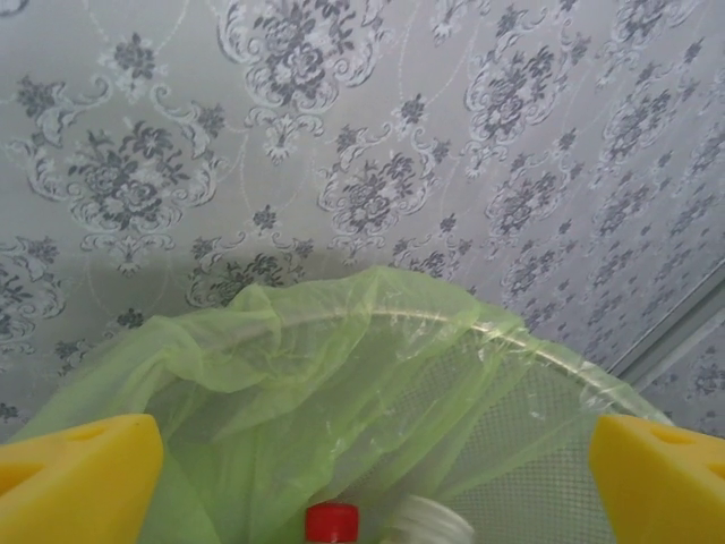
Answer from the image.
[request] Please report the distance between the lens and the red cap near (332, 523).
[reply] 24.9 cm
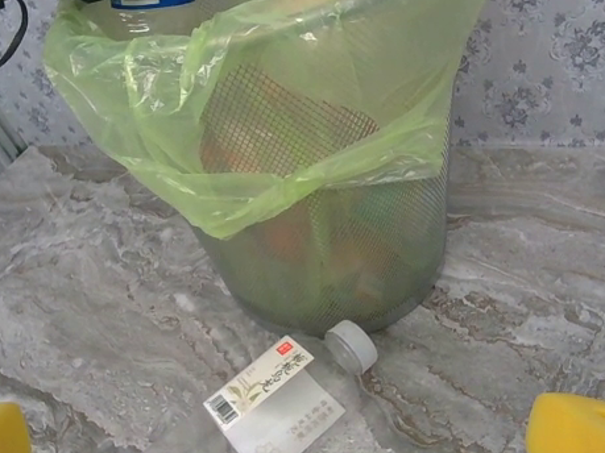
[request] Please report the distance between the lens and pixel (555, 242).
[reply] 46.2 cm
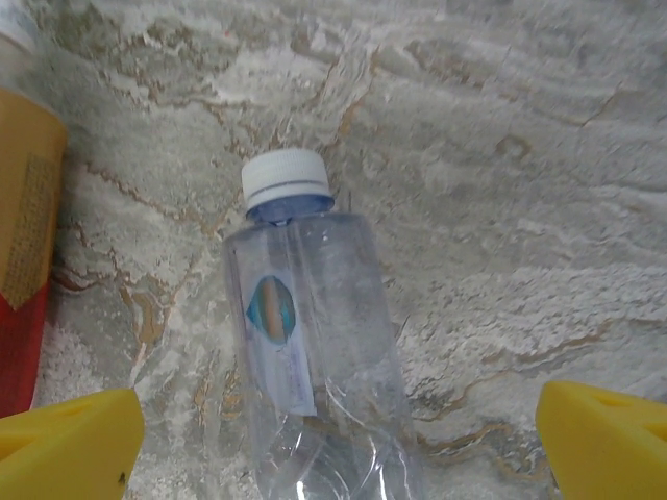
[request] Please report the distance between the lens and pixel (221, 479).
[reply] 16.5 cm
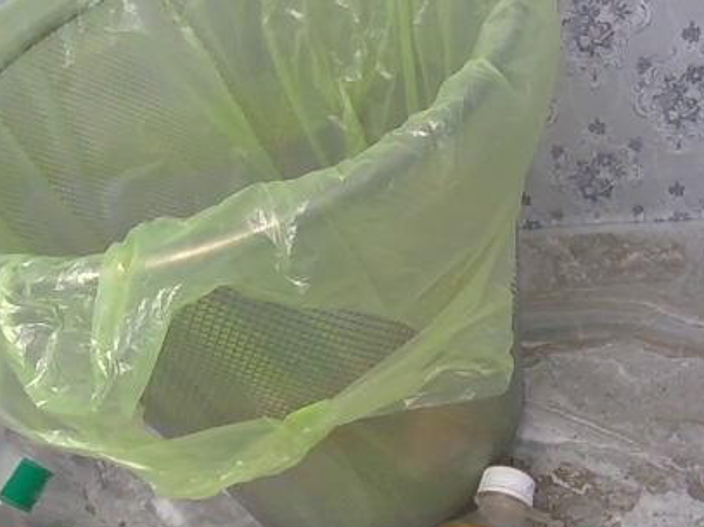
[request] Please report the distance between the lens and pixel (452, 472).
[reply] 36.2 cm
